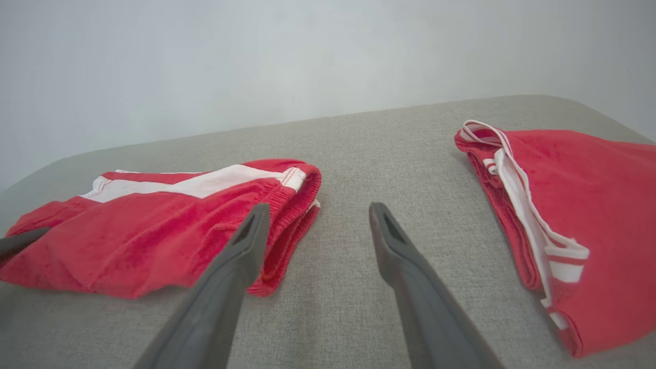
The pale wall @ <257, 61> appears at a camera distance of twenty inches.
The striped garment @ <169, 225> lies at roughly seven inches from the camera.
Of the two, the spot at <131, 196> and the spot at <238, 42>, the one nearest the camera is the spot at <131, 196>.
